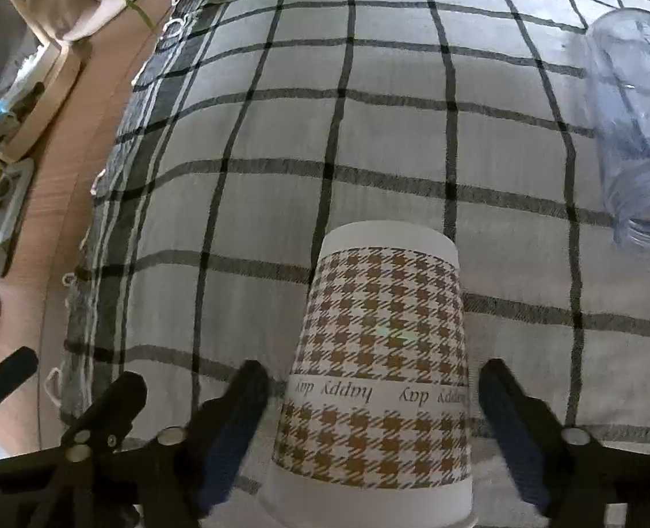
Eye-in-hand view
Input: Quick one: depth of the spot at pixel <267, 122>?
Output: 191 mm
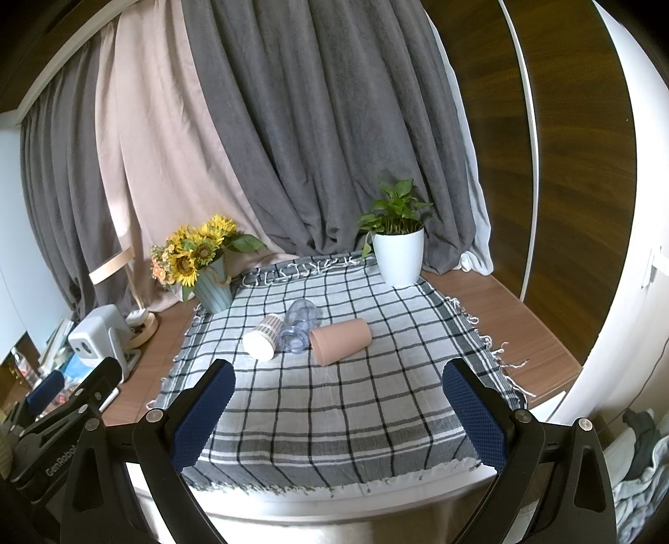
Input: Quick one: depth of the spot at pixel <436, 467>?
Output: 369 mm
